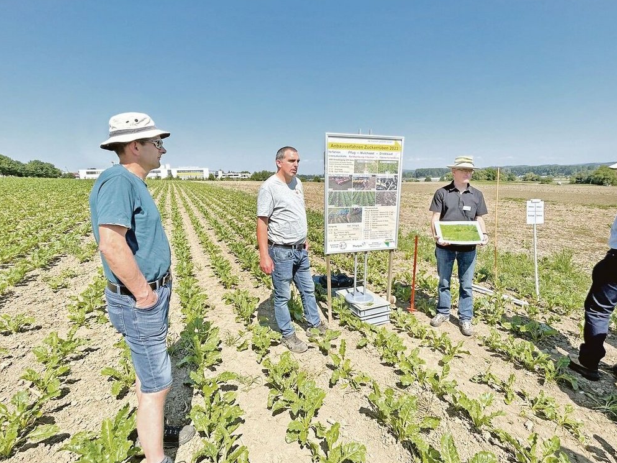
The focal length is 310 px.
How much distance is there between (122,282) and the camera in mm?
2161

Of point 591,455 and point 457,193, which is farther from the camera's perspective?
point 457,193

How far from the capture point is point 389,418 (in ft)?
9.92

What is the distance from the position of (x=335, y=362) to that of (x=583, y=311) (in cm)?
512

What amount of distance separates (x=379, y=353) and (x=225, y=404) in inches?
87.2

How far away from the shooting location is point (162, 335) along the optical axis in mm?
2374

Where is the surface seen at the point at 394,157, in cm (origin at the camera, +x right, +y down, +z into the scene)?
(139, -118, 491)

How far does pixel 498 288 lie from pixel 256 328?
5.19 metres

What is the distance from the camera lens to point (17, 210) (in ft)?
54.5

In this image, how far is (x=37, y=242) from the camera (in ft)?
34.0

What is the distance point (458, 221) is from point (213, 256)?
6.56 metres

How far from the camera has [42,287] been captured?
7004 millimetres

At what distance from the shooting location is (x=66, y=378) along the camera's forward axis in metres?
4.00

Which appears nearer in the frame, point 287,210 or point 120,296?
point 120,296

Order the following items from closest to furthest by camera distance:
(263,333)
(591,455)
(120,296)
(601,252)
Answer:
(120,296), (591,455), (263,333), (601,252)

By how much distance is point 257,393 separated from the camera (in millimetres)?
3670

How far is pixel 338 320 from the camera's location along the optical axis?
540cm

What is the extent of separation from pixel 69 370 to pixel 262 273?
13.6ft

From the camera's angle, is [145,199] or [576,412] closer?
[145,199]

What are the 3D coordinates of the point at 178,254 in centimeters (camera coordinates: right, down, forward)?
(-375, 66, 925)

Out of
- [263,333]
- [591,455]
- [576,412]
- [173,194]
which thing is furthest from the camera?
[173,194]

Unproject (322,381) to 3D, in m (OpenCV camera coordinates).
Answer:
(0.19, 1.86, 3.87)

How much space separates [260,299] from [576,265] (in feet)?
29.3
